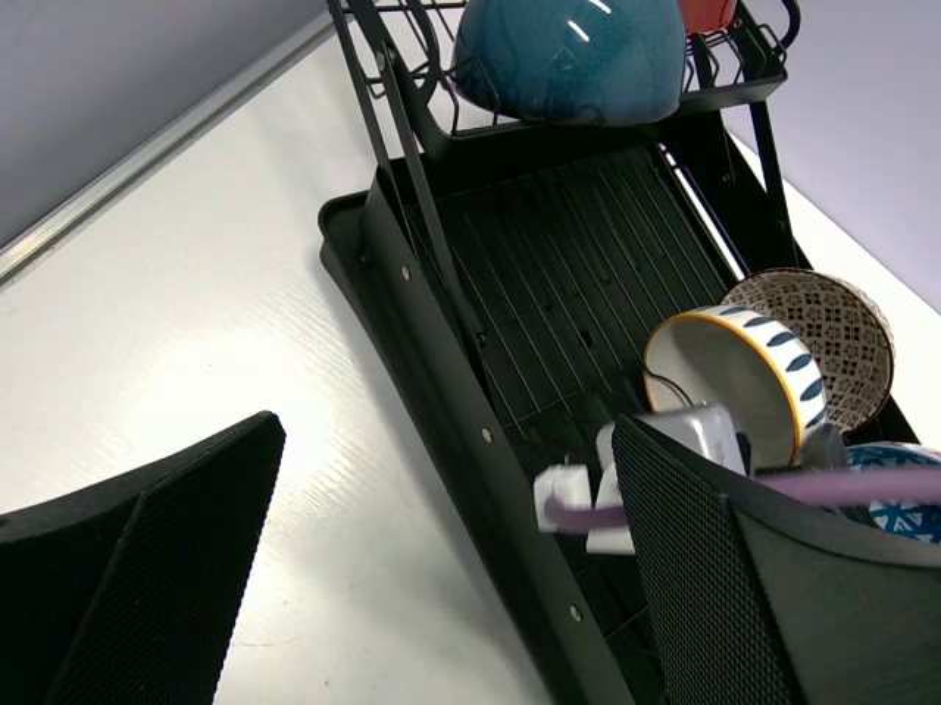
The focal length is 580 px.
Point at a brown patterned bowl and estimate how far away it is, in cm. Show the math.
Position in the image: (838, 322)
Edges: (769, 271), (886, 399)
Apparent size = sqrt((886 - 769)^2 + (399 - 271)^2) = 173 px
True size ≈ 10.1 cm
Distance from the camera = focal length * true size / apparent size = 580 * 10.1 / 173 = 33.9 cm
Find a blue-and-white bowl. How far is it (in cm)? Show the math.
Position in the image: (737, 359)
Edges: (655, 331), (819, 423)
Apparent size = sqrt((819 - 655)^2 + (423 - 331)^2) = 188 px
True size ≈ 10.5 cm
Distance from the camera = focal length * true size / apparent size = 580 * 10.5 / 188 = 32.4 cm
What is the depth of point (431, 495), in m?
0.364
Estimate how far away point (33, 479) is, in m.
0.294
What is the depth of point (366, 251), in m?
0.346
